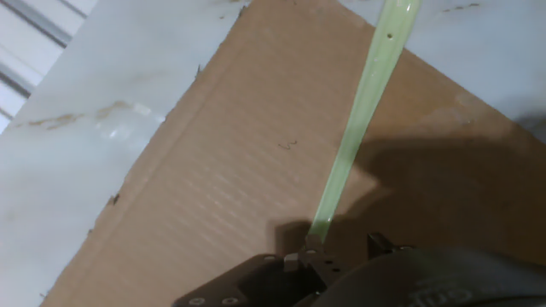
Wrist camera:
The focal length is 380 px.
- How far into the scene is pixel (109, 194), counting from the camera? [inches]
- 10.8 inches, roughly.
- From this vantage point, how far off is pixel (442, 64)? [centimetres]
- 27.9 centimetres.
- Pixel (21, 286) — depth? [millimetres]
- Depth: 270 millimetres.
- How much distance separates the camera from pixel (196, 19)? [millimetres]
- It's roughly 281 millimetres from the lens.
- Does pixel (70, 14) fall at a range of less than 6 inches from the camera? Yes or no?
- No.
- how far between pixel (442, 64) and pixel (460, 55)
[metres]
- The distance is about 0.015 metres.
